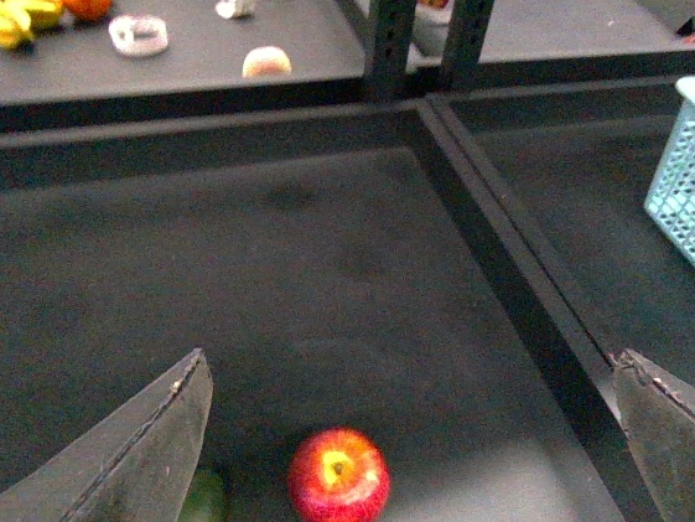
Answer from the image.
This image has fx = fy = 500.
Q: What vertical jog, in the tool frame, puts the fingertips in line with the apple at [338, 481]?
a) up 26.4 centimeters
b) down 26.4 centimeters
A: b
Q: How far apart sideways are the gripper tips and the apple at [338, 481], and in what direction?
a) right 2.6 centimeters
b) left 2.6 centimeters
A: b
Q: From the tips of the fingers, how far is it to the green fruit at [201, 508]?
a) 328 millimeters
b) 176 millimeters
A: a
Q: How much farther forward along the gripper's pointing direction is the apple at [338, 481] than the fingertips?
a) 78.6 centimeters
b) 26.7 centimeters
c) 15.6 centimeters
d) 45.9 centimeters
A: c
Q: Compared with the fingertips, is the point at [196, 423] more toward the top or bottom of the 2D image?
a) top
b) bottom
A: b
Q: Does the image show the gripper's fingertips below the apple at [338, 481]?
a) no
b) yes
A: a
